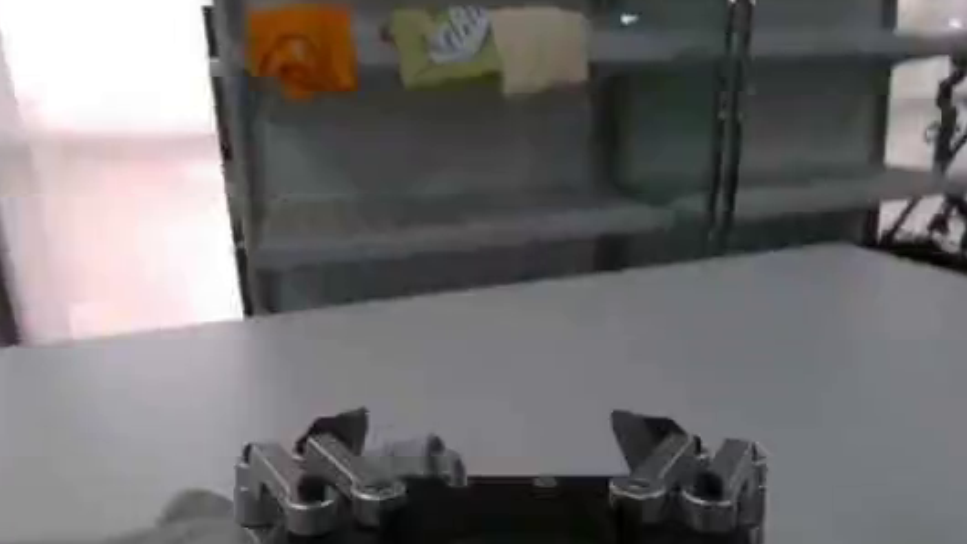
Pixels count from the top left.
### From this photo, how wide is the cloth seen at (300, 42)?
~18.6 cm

